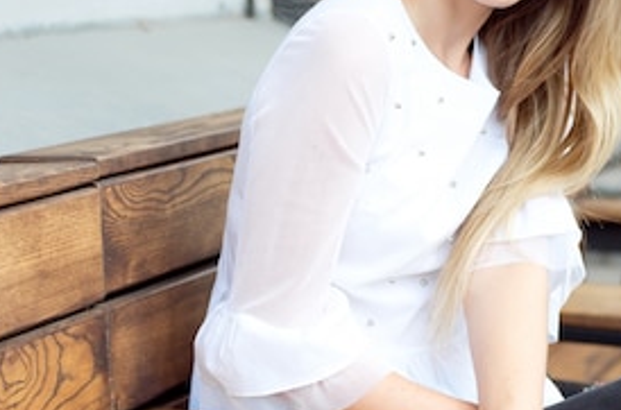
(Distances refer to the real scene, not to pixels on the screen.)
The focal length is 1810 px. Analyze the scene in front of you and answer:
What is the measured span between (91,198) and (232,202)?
0.19 m

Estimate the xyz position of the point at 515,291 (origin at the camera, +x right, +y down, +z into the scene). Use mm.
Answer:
(245, 103, 2164)

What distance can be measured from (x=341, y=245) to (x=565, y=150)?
1.16 ft

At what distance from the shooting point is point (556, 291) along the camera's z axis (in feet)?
7.62

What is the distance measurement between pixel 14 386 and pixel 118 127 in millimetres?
785

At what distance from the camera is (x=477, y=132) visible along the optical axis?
2275 millimetres

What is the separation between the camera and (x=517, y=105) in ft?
7.73

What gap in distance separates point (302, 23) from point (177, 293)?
1.39 ft

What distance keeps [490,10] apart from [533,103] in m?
0.14

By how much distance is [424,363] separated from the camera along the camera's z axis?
2262 mm

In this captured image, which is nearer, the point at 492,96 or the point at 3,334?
the point at 3,334

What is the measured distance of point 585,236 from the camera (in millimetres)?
3798

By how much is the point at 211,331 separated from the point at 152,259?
7.4 inches

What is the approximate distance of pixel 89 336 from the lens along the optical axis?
2106 millimetres

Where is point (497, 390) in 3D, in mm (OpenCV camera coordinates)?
(212, 210, 2056)

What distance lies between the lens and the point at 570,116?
7.66 ft

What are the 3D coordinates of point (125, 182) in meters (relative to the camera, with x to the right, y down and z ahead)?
(-0.22, -0.03, 2.19)

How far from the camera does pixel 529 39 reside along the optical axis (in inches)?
94.4

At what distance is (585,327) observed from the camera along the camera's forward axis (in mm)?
3120
